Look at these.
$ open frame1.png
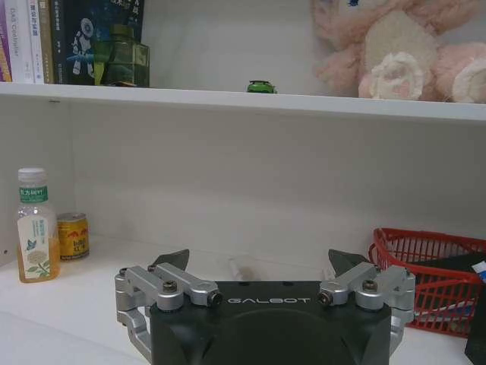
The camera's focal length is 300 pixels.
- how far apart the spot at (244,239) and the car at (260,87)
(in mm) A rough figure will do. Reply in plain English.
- Going straight from the spot at (244,239) to the car at (260,87) covers 364 mm.
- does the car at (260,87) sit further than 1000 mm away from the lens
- no
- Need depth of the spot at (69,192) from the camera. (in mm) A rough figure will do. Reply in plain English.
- The spot at (69,192) is at a depth of 736 mm.
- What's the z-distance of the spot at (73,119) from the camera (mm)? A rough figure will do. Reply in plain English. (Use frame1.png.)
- The spot at (73,119) appears at a camera distance of 713 mm.
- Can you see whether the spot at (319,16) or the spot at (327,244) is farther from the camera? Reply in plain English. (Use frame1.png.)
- Of the spot at (319,16) and the spot at (327,244), the more distant from the viewpoint is the spot at (327,244).
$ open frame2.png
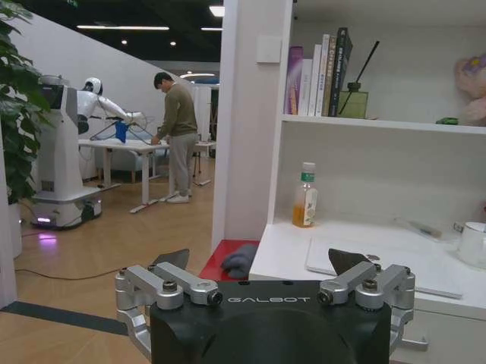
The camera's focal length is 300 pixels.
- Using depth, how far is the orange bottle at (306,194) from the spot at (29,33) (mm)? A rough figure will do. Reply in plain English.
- As the crow flies, the orange bottle at (306,194) to the spot at (29,33) is 4187 mm.
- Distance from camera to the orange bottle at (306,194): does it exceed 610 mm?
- yes
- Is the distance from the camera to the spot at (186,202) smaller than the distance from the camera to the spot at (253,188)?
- no
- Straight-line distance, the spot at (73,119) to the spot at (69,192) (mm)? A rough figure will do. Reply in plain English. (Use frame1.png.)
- A straight line from the spot at (73,119) to the spot at (69,192) would be 179 mm long.
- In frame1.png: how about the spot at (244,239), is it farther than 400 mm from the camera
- yes
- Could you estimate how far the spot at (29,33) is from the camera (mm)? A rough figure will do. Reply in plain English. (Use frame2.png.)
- Seen from the camera, the spot at (29,33) lies at a depth of 3504 mm.
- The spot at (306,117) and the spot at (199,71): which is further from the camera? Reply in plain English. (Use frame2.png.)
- Out of the spot at (306,117) and the spot at (199,71), the one further from the camera is the spot at (199,71).
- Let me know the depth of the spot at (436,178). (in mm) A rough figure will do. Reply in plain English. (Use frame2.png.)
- The distance from the camera to the spot at (436,178) is 1057 mm.
